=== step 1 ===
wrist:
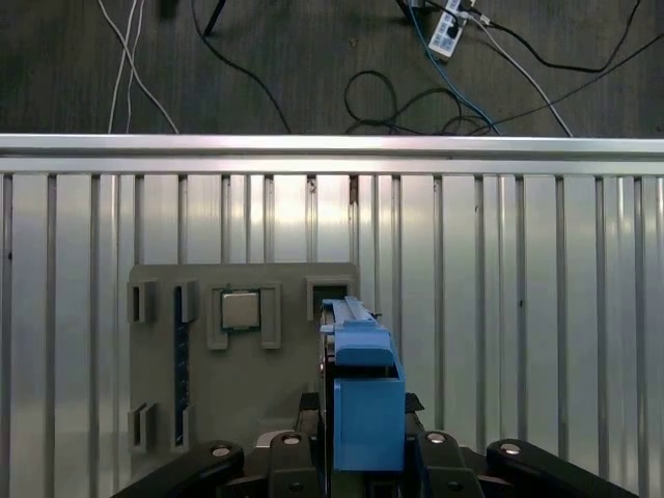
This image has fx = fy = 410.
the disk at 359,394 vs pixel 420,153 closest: The disk at 359,394.
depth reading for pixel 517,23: 127 centimetres.
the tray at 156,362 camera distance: 37 centimetres.
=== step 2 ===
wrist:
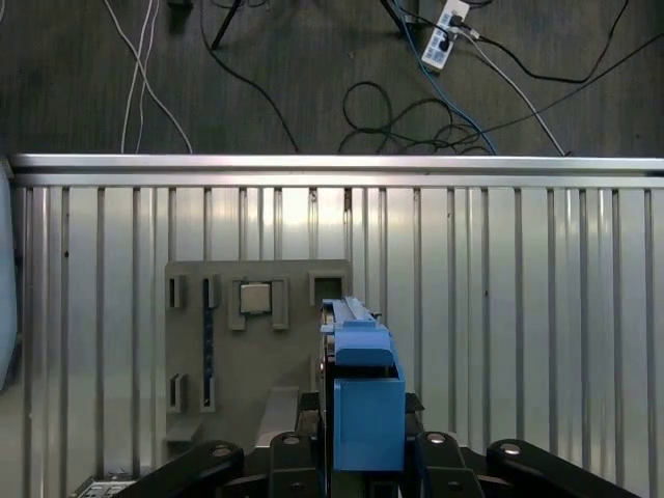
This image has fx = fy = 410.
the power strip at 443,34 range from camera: 132 centimetres.
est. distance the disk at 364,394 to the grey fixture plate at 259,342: 35 centimetres.
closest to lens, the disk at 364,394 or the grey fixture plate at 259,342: The disk.
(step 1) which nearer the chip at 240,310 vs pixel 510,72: The chip at 240,310.
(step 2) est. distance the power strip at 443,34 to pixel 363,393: 145 centimetres.
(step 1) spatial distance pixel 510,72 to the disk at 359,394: 141 centimetres.
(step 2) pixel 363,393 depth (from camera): 12 centimetres.
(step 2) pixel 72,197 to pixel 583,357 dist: 62 centimetres.
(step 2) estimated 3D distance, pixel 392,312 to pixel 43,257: 40 centimetres.
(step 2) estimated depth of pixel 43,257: 46 centimetres.
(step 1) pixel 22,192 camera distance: 38 centimetres.
